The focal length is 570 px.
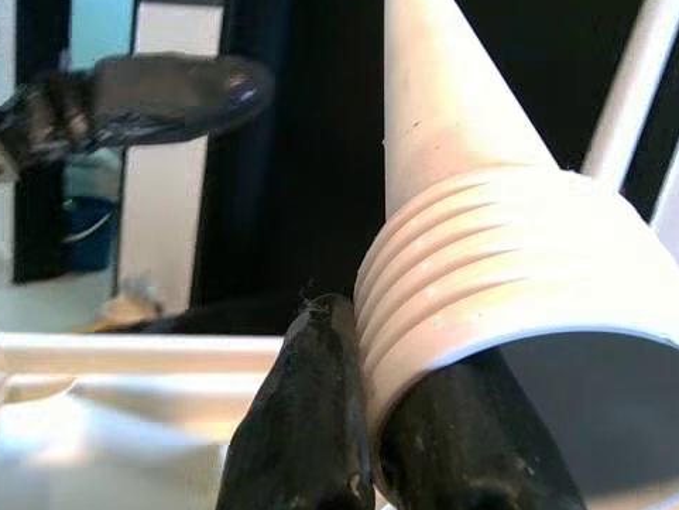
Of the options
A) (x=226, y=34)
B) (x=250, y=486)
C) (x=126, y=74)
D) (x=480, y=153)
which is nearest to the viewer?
(x=250, y=486)

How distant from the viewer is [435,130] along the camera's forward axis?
0.112m

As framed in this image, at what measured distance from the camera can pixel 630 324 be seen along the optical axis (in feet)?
0.205

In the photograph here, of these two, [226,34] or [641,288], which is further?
[226,34]

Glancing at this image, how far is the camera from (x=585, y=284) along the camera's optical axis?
6.4 centimetres

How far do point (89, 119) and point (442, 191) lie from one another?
12.3 centimetres

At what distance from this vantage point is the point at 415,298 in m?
0.070

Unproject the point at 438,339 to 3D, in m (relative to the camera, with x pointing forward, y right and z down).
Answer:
(0.064, 0.011, 0.010)

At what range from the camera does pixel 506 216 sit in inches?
2.88

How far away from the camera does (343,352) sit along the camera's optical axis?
7.1 centimetres

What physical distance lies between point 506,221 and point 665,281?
2.0 cm

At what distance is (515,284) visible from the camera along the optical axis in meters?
0.065

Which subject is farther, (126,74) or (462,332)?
(126,74)

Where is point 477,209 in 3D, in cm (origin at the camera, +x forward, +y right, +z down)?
(7.5, 1.8, -0.6)

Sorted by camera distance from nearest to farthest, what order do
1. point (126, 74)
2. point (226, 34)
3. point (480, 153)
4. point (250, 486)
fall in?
point (250, 486)
point (480, 153)
point (126, 74)
point (226, 34)

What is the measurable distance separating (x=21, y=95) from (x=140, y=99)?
37 millimetres

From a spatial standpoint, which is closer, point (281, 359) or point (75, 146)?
point (281, 359)

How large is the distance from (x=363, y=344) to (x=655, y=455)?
0.047 meters

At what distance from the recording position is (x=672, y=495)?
0.082m

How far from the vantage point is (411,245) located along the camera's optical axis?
0.077 meters

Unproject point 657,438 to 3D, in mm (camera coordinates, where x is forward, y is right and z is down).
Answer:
(84, 46, 27)
